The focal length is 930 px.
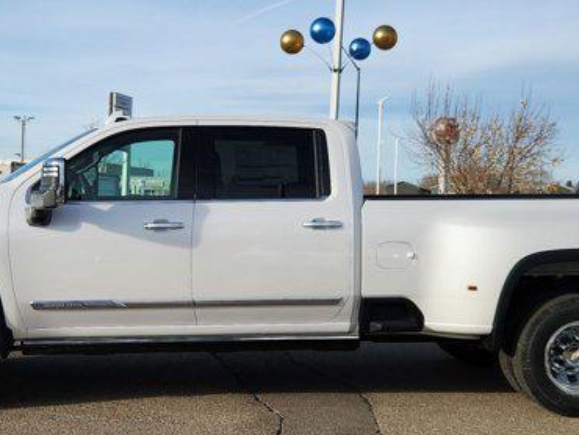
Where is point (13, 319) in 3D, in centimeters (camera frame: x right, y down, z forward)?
(-184, 68, 614)

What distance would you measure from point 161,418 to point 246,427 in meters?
0.60

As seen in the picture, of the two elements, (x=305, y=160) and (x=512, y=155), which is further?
(x=512, y=155)

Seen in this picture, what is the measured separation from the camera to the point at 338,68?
16.1m

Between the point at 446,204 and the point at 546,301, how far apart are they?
101cm

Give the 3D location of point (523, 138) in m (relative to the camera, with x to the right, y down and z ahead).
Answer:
(6.63, -2.24, 26.48)

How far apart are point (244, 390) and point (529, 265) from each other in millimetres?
2319

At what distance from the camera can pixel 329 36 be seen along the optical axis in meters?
16.0

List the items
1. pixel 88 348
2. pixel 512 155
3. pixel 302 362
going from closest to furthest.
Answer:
pixel 88 348 → pixel 302 362 → pixel 512 155

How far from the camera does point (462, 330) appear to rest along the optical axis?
6.39 meters

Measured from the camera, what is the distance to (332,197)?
6444 millimetres

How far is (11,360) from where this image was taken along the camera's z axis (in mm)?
8183

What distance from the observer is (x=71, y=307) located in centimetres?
616

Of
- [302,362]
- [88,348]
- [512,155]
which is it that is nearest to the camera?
[88,348]

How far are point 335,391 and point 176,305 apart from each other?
157 cm

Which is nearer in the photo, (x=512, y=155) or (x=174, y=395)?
(x=174, y=395)

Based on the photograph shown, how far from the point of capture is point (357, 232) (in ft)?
20.9

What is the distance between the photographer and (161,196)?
6357 mm

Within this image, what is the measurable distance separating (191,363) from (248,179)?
229cm

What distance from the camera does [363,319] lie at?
6.45 m

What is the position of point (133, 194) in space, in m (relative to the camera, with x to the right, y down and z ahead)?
(-1.07, -0.16, 6.34)

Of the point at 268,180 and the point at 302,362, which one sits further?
the point at 302,362

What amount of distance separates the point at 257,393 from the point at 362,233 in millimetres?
1527
